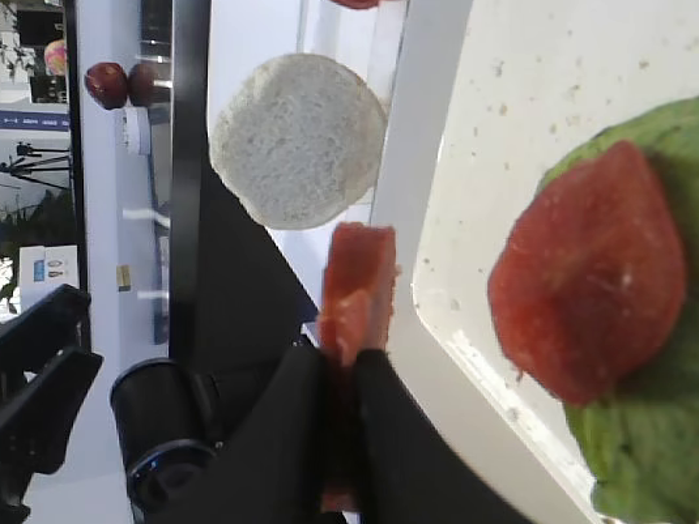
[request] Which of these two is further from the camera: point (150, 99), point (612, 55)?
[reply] point (150, 99)
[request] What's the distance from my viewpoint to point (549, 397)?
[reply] 23.5cm
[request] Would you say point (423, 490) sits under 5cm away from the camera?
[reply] no
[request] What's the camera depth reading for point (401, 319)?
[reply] 31.5cm
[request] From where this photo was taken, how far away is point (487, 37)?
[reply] 24.7cm
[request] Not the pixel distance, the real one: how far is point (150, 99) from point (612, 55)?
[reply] 100.9cm
